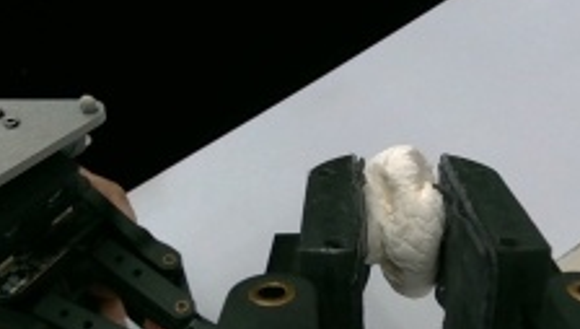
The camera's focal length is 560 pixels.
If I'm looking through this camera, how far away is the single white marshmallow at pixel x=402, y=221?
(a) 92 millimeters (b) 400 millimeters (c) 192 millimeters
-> a
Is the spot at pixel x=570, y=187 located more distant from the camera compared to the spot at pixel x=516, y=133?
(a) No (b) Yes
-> a
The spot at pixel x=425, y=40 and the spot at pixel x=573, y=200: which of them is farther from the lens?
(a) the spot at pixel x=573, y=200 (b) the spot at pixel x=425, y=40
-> b
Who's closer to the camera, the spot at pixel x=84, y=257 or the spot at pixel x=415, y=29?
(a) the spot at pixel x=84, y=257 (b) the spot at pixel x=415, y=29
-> a
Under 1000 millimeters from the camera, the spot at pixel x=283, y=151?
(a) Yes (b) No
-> a
